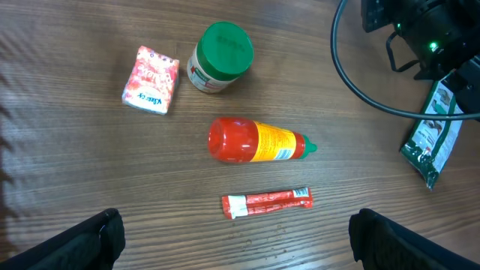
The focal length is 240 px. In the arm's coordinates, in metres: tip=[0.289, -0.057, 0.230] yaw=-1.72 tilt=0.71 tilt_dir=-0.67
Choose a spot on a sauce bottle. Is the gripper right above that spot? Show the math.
Sauce bottle: pixel (245, 141)
Where the gripper would land: (166, 185)
Offset right in the picture ≈ 0.087 m
Offset up in the picture ≈ 0.056 m
Picture right, in the arm's axes = (cos(yaw), sin(yaw)) = (cos(-1.72), sin(-1.72)) = (-0.149, -0.989)
Picture up, in the arm's axes = (-sin(yaw), cos(yaw)) = (0.989, -0.149)
Move = offset right × picture right + offset up × picture up = 0.087 × (-0.149, -0.989) + 0.056 × (0.989, -0.149) = (0.042, -0.094) m
New position = tip + move = (0.289, -0.057) + (0.042, -0.094) = (0.331, -0.151) m
Length of the move = √(0.042² + (-0.094)²) = 0.103 m
Lined up (within 0.02 m)? 0.103 ≥ 0.02, so no
